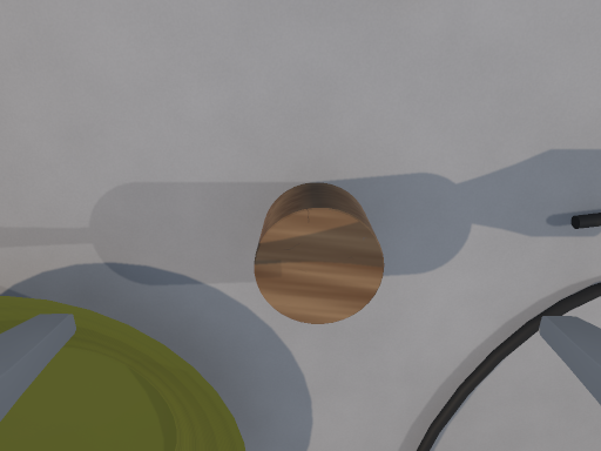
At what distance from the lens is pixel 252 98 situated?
0.125 meters

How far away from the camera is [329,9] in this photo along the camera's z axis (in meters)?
0.116

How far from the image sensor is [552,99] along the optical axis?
4.93 inches

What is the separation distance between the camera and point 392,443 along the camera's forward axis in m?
0.180

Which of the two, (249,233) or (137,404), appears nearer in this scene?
(249,233)

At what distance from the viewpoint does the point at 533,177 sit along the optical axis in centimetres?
13.5

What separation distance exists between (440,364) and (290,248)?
0.097 meters

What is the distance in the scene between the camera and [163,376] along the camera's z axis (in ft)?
0.501

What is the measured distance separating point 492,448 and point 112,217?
19.7cm

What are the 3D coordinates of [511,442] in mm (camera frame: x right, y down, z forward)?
(99, 102, 180)

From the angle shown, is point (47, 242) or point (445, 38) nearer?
point (445, 38)

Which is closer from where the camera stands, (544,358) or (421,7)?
(421,7)

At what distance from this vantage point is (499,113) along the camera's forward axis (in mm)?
127

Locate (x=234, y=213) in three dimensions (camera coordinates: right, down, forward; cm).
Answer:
(-2.4, -0.4, 14.0)

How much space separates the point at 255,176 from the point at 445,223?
0.234 feet

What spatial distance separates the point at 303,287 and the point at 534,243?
3.61 inches

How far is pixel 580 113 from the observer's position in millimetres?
127

